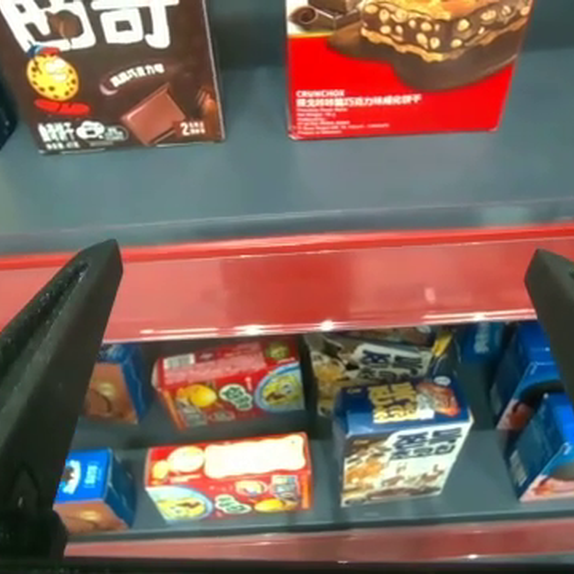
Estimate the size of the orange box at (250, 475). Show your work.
Real size ≈ 14.4 cm
Opposite edges: (145, 486), (312, 470)
Size in the image = √((312 − 145)² + (486 − 470)²) = 168 px
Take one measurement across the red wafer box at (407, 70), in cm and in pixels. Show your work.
Real size ≈ 9.7 cm
Opposite edges: (289, 70), (512, 70)
Size in the image = 512 − 289 = 223 px
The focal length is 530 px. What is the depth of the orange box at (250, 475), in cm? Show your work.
Depth = focal length × real size / size in the image = 530 × 14.4 / 168 = 45.4 cm
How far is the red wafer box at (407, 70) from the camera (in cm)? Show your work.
Depth = focal length × real size / size in the image = 530 × 9.7 / 223 = 23.1 cm
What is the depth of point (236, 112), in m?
0.269
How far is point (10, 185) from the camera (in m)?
0.244
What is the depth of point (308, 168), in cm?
23.9
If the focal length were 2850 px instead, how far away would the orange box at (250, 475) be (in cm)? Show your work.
Depth = focal length × real size / size in the image = 2850 × 14.4 / 168 = 244.3 cm
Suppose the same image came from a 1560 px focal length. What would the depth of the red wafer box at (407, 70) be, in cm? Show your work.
Depth = focal length × real size / size in the image = 1560 × 9.7 / 223 = 67.9 cm
